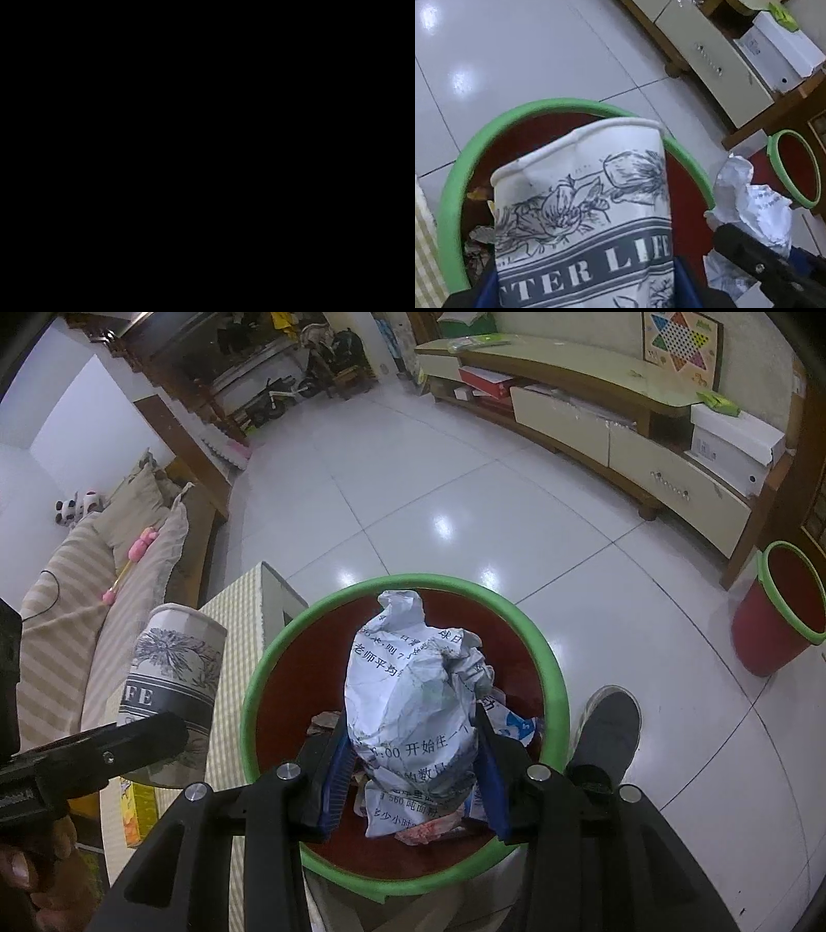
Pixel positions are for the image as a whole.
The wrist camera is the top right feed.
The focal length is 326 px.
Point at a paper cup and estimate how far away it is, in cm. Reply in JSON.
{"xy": [587, 249], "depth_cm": 9.6}
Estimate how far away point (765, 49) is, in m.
0.863
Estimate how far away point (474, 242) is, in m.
0.263
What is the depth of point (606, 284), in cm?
9.1
